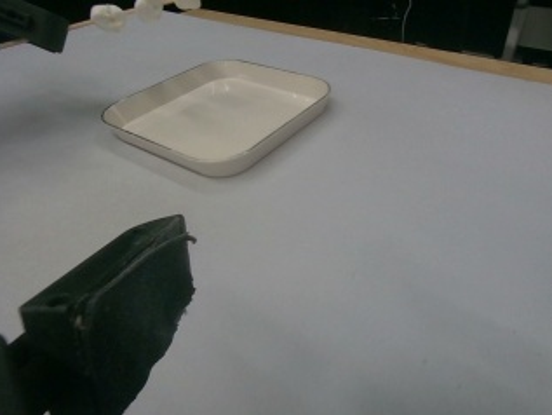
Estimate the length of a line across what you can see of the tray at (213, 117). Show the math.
Real size ≈ 15.6 cm
Edge pixels: (147, 150), (312, 77)
Size in pixels = √((312 − 147)² + (150 − 77)²) = 180 px
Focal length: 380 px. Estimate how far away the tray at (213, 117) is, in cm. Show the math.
Distance from the camera = focal length × real size / size in pixels = 380 × 15.6 / 180 = 32.9 cm
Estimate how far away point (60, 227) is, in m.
0.231
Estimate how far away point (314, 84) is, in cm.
34.2
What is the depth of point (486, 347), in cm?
16.7
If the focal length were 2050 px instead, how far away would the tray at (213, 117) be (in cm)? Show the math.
Distance from the camera = focal length × real size / size in pixels = 2050 × 15.6 / 180 = 177.7 cm
